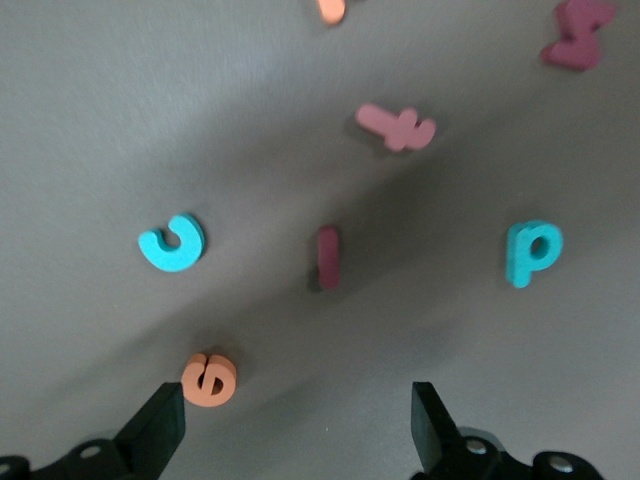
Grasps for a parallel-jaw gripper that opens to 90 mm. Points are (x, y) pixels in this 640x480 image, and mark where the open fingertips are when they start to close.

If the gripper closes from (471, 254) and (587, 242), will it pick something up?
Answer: Yes

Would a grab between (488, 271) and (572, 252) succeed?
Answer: Yes

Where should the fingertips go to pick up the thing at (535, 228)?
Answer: [[487, 259], [573, 244]]

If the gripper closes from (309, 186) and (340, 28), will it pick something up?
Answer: No

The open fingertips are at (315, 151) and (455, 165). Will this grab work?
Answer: No

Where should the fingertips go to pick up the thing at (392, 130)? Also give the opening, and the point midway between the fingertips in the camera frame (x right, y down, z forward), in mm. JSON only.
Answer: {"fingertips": [[384, 174], [401, 82]], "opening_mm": 38, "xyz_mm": [30, -49, 165]}

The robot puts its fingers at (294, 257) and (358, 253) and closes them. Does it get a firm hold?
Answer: Yes

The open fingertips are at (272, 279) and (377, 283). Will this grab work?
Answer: Yes

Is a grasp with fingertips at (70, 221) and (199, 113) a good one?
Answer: No

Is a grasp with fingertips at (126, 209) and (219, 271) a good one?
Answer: Yes

